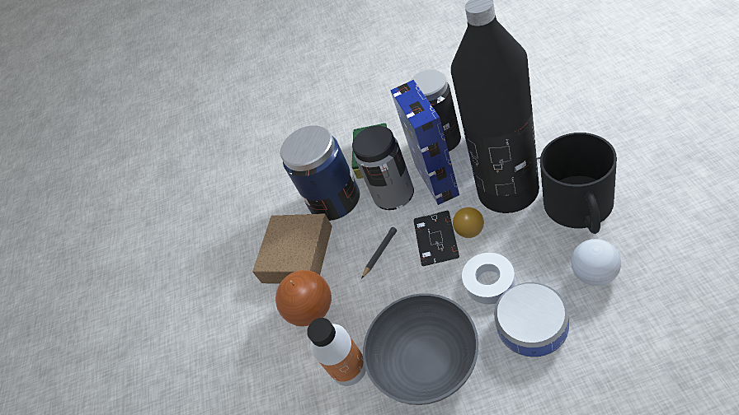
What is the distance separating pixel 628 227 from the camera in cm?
74.8

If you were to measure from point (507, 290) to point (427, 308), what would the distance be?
102 mm

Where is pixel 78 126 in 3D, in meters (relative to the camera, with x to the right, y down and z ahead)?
(-0.646, -0.180, 1.280)

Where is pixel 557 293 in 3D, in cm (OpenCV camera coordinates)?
(22.3, 10.2, 68.4)

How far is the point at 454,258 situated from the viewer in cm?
79.3

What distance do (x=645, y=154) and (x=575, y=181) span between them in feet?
0.347

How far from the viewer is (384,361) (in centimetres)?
71.4

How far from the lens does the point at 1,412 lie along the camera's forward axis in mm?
851

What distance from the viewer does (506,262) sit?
74.5 centimetres

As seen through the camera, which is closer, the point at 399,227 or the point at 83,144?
the point at 399,227

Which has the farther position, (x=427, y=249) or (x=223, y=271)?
(x=223, y=271)

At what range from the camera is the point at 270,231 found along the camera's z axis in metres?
0.873

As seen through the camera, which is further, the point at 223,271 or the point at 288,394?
the point at 223,271

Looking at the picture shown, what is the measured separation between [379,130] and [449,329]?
28.9cm

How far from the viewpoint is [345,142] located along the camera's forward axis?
1.000m

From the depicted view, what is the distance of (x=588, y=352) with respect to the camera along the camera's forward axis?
2.180 ft

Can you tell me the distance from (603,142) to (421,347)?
0.349 meters
